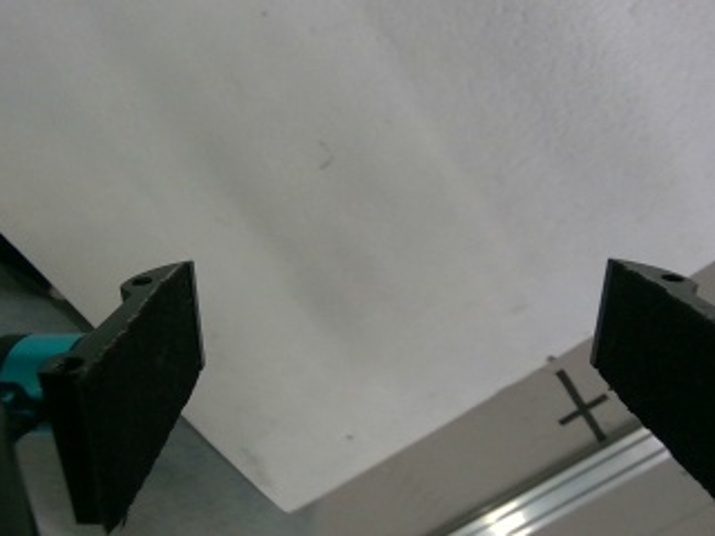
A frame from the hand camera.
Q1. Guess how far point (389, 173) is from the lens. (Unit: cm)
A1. about 15.6 cm

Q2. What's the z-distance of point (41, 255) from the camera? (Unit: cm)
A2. about 15.8 cm

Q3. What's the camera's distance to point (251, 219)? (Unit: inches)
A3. about 6.2 in

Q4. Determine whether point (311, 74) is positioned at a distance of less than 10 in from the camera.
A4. yes

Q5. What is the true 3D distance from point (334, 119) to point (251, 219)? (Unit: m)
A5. about 0.042 m

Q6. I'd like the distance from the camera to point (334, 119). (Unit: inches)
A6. about 5.9 in

